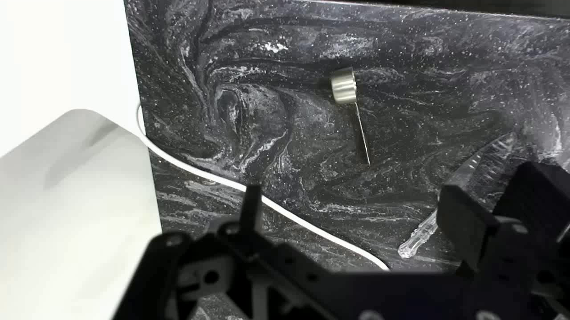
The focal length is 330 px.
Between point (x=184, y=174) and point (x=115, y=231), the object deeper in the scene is point (x=115, y=231).
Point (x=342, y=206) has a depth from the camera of 49.4 centimeters.
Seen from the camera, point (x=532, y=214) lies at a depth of 37.8 centimeters.
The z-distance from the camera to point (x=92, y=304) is 59.7 centimeters.
